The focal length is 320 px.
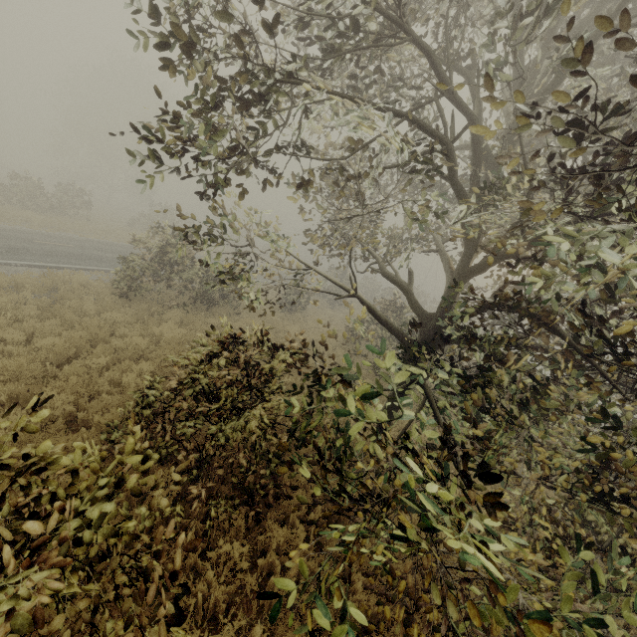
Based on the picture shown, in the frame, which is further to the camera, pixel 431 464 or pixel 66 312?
pixel 66 312

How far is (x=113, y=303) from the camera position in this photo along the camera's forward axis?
1151cm

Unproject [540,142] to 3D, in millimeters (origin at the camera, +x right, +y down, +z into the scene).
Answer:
(5181, -4091, 7418)

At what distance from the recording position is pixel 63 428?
5.89m

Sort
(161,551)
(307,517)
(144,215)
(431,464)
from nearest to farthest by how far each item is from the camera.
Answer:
1. (161,551)
2. (431,464)
3. (307,517)
4. (144,215)

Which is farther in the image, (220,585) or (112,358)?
(112,358)

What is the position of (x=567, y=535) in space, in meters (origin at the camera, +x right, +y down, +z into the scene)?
(3.03, 2.64, 3.87)

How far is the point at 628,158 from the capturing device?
2.90 m

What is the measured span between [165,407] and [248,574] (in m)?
2.70

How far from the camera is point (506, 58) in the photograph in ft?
14.3

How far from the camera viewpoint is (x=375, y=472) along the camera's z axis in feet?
14.1

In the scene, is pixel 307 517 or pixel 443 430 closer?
pixel 443 430

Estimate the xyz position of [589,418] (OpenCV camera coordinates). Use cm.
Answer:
(237, 88, 279)

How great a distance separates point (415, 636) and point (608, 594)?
6.14 feet

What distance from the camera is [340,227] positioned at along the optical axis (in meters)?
9.29

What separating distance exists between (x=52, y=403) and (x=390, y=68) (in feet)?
29.5

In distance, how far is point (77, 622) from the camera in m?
1.70

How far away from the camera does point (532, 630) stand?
5.13ft

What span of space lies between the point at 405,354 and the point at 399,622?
4954 millimetres

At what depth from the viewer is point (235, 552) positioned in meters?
4.30

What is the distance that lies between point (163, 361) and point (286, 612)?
6556mm

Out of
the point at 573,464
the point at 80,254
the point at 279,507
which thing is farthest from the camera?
the point at 80,254

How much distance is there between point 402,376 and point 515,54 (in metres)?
4.68
